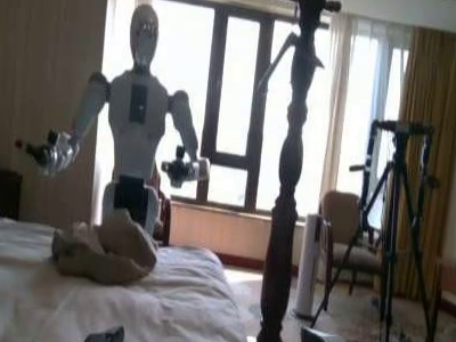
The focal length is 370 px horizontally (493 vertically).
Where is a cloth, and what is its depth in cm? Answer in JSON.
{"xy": [107, 257], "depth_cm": 109.5}
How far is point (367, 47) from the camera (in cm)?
440.9
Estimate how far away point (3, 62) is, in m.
3.306
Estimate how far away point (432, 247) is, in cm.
421.5
